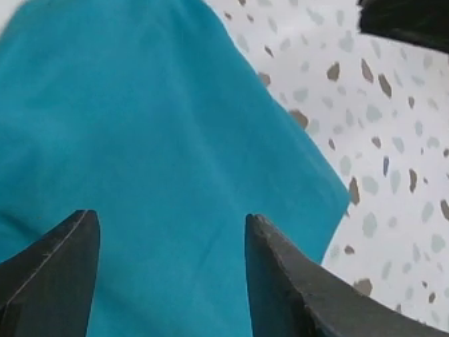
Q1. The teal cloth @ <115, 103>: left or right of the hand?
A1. left

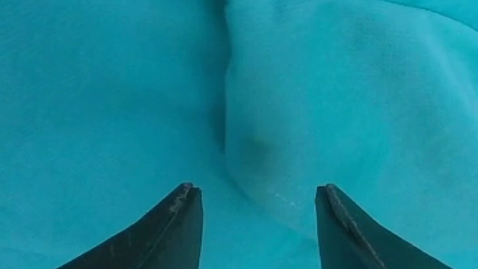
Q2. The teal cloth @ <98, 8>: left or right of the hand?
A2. left

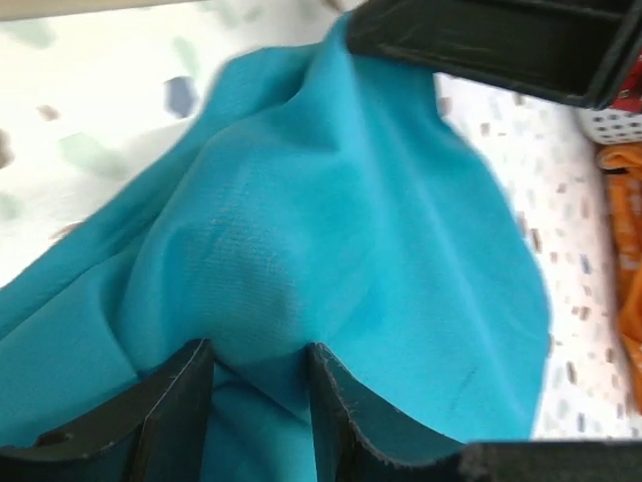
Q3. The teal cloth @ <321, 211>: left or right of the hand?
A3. right

